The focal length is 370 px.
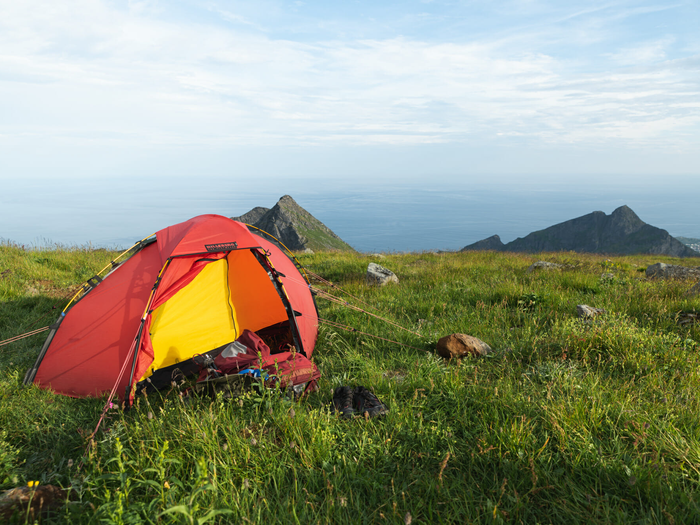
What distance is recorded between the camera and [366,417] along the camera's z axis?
3520 mm

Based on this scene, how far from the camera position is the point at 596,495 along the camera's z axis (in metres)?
2.62

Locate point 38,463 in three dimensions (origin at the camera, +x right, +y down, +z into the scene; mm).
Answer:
(-2911, 1886, 3397)

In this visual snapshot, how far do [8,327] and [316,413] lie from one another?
7012 mm

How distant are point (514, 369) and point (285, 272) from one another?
12.9ft

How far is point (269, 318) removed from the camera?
6.92 metres

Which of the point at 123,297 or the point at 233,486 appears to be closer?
the point at 233,486

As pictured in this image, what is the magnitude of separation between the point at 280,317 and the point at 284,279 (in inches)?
39.0

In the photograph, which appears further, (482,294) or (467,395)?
(482,294)

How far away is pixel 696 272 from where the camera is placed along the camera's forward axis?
1025 centimetres

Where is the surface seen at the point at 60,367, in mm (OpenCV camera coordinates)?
(-3915, 1425, 4910)

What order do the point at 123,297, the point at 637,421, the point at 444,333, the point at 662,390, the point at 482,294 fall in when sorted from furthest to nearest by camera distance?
the point at 482,294 → the point at 444,333 → the point at 123,297 → the point at 662,390 → the point at 637,421

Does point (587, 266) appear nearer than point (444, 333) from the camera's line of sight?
No

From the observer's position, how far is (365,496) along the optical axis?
2865mm

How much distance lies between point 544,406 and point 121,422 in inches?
165

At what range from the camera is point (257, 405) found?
3.68 metres

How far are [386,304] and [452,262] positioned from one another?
5442 mm

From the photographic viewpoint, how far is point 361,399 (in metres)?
4.06

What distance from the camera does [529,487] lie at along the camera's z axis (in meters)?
2.83

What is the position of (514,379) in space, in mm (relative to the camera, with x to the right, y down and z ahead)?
(1946, 1394, 4377)

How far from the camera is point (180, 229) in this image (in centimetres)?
569

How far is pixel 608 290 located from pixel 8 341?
36.4ft

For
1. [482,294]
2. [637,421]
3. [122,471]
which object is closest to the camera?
[122,471]
